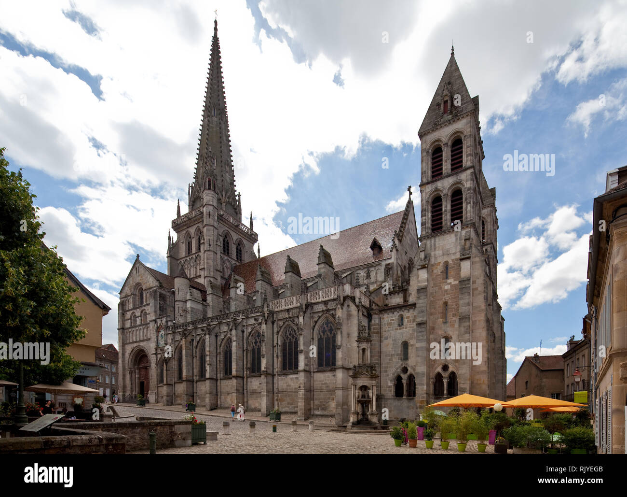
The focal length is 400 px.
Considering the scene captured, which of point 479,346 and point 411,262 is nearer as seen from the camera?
point 479,346

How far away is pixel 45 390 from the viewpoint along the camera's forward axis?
17.2 meters

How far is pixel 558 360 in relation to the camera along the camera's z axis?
145 ft

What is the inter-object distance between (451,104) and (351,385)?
20.6m

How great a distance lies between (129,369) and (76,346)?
78.7ft

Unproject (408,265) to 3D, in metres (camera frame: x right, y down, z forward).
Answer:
(8.13, 1.48, 33.91)

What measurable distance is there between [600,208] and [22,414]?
15.8 metres

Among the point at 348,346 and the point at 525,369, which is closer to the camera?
the point at 348,346

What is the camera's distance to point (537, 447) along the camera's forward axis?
1276 centimetres

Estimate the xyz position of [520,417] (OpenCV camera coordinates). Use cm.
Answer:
(1117, 908, 2144)

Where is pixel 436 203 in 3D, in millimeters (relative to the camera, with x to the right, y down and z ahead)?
(8637, -3156, 27969)

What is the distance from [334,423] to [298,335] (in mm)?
6882

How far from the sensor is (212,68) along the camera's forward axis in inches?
2270

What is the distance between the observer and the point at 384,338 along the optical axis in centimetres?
2688

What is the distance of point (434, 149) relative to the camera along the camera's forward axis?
2889 centimetres

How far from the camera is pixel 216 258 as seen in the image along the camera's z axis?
156 ft

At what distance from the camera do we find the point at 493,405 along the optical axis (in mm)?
16828

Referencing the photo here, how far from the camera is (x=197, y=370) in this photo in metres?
37.3

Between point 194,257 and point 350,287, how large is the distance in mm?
27222

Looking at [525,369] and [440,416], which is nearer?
[440,416]

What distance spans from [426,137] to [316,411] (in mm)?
21422

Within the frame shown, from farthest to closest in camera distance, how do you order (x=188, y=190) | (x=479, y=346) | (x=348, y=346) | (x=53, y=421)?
(x=188, y=190) → (x=348, y=346) → (x=479, y=346) → (x=53, y=421)

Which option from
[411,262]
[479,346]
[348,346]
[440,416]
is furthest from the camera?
[411,262]
